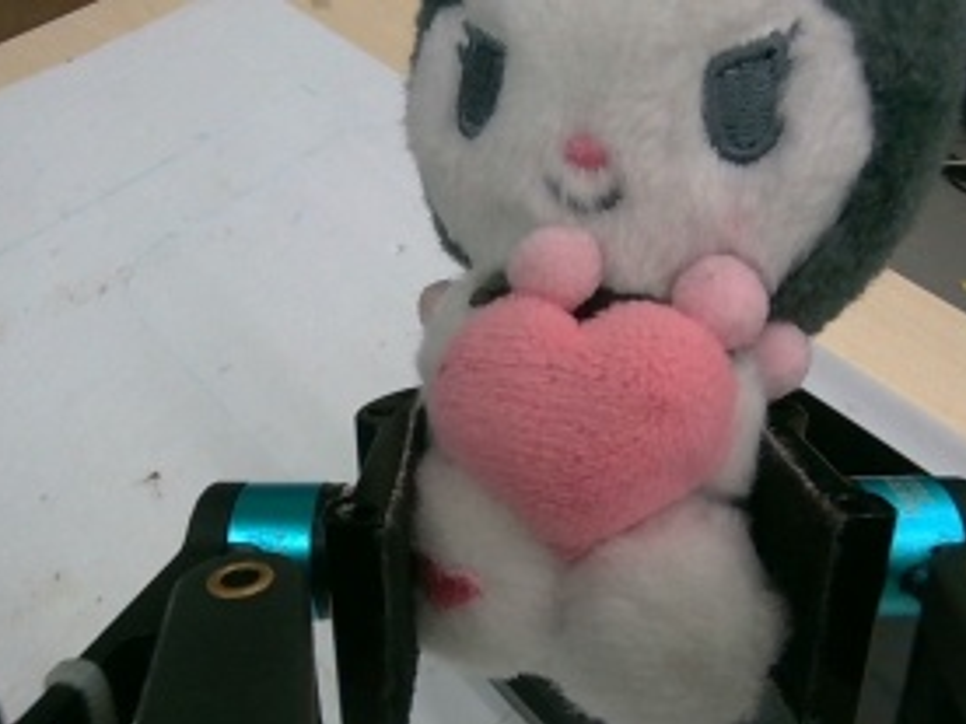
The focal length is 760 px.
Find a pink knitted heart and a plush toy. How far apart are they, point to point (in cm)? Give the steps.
Pink knitted heart: at (582, 410), depth ≈ 7.3 cm
Plush toy: at (677, 148), depth ≈ 7.3 cm
Difference in the image plane ≈ 2.7 cm
Depth difference = 7.3 - 7.3 = 0.0 cm
Straight-line distance = √(difference in the image plane² + depth difference²) = √(2.7² + 0.0²) = 2.7 cm
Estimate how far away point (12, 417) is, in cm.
32.5
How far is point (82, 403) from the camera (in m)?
0.327
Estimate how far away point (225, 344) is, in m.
0.342
